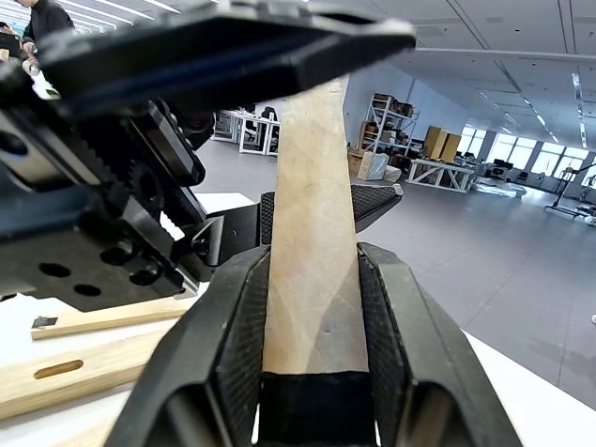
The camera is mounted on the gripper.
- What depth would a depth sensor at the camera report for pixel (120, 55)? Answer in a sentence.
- As far as I can tell, pixel (120, 55) is 0.07 meters from the camera.
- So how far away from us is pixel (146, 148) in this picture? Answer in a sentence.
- Measured from the camera, pixel (146, 148) is 0.12 meters away.
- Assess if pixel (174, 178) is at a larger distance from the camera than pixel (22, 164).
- yes
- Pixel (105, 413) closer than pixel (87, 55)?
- no
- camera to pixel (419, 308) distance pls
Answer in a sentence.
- Looking through the camera, pixel (419, 308) is about 0.06 meters away.
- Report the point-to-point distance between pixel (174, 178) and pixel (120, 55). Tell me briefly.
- Straight-line distance, pixel (174, 178) to pixel (120, 55): 0.07 meters.
